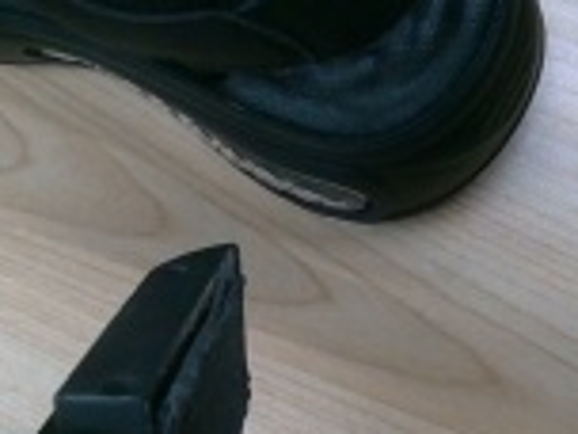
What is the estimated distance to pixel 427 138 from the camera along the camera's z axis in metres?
0.151

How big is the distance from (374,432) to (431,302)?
0.029 meters

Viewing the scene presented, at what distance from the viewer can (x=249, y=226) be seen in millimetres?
182

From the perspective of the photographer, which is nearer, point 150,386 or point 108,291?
point 150,386

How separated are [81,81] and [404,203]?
0.268ft

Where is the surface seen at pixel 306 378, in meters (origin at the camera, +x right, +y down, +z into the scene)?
(0.004, 0.034, 0.173)

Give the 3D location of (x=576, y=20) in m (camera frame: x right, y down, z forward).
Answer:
(0.065, -0.044, 0.180)

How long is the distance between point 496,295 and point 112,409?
0.382ft

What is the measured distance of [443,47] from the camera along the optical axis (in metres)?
0.150

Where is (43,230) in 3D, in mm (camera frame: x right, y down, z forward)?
(-53, 3, 190)

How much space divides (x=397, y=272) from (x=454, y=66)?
1.86 inches

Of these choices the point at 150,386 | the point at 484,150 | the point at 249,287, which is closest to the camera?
the point at 150,386

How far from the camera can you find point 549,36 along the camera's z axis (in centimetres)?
18.0

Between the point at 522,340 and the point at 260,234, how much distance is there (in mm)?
61

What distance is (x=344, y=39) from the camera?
4.72 inches

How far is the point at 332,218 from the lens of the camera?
0.180 m

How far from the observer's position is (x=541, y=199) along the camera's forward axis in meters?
0.173

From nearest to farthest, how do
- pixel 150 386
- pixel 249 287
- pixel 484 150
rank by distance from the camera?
pixel 150 386 → pixel 484 150 → pixel 249 287

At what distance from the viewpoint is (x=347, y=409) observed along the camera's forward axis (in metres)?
0.170

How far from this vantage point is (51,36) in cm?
17.2

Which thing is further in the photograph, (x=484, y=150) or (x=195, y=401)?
(x=484, y=150)

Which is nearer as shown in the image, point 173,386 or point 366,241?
point 173,386

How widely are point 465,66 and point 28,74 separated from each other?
10.4cm
